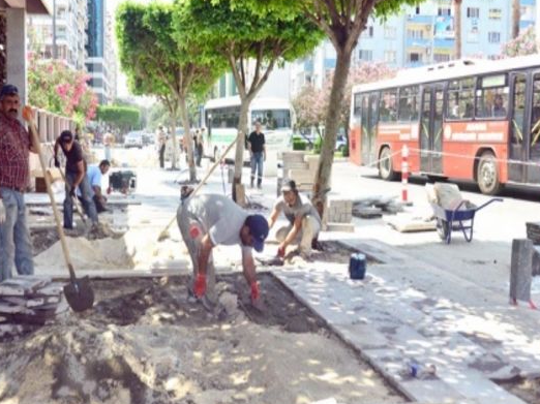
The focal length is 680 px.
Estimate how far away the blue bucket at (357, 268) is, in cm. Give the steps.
Endpoints: (357, 252), (357, 280)
Actual size ≈ 30.1 cm
Size in the image = 280 − 252 = 28 px
Distance from the camera = focal length × actual size ÷ size in the image = 680 × 30.1 ÷ 28 = 731.0 cm
